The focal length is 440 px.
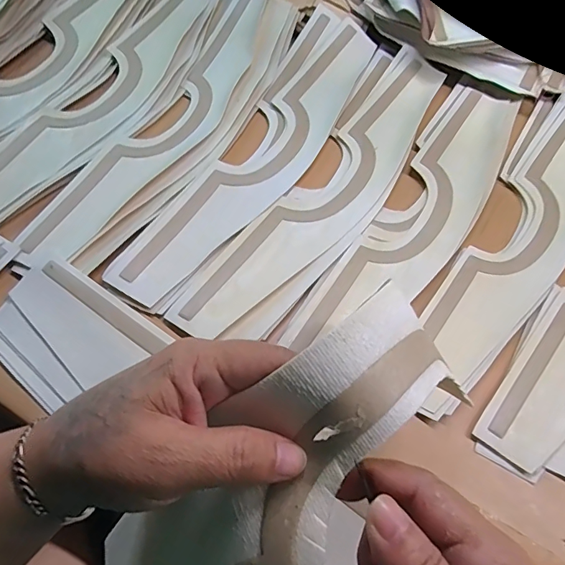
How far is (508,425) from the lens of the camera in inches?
14.04

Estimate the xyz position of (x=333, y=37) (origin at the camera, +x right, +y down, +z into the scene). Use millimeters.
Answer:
(65, -310, 557)

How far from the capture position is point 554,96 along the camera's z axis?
539mm

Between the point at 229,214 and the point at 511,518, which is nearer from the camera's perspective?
the point at 511,518

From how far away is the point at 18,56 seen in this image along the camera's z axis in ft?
1.74

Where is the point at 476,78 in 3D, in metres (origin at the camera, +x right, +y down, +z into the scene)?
(0.240, -0.253, 0.545)

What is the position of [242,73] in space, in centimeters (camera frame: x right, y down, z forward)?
(-4.8, -25.1, 52.9)

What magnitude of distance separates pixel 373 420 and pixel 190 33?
563 mm

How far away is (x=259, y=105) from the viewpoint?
51.6 centimetres

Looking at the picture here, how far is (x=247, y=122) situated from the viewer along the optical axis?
0.51m

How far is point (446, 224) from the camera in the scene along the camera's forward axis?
445 mm

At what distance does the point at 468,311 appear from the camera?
401mm

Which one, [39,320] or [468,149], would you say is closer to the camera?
[39,320]

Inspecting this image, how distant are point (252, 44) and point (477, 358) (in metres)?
0.45

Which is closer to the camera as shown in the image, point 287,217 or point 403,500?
point 403,500

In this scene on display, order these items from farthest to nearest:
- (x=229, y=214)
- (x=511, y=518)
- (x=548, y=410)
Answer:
(x=229, y=214)
(x=548, y=410)
(x=511, y=518)

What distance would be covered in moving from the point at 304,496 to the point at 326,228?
308 mm

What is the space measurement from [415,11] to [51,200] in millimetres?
454

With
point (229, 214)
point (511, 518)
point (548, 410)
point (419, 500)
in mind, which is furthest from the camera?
point (229, 214)

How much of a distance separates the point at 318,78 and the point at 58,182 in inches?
12.76

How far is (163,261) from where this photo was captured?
412 millimetres

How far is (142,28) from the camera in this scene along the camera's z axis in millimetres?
566

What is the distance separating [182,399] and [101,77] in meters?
0.49
